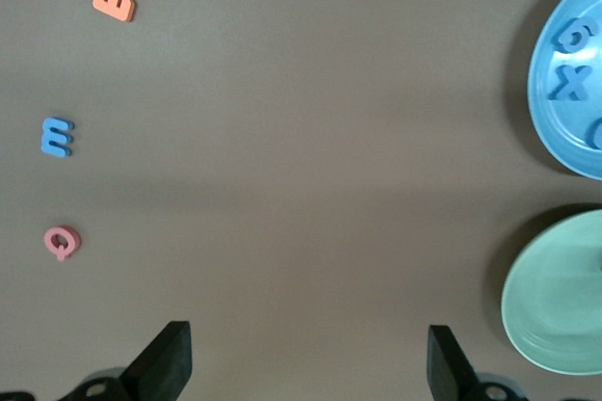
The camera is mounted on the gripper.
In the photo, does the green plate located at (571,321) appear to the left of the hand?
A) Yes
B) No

B

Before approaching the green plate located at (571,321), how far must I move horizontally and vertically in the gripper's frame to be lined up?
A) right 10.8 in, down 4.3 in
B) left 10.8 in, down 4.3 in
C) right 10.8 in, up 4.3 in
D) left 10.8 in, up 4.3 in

A

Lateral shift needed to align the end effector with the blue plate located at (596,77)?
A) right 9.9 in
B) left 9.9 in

A

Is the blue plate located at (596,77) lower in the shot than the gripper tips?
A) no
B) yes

A

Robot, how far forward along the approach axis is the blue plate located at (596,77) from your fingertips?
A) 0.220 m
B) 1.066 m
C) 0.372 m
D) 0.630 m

A

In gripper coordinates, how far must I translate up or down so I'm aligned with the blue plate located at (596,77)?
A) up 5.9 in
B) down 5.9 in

A

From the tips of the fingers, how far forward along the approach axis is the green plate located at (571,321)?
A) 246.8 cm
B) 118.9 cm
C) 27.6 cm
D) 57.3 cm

C

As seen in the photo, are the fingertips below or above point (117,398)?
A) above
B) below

A

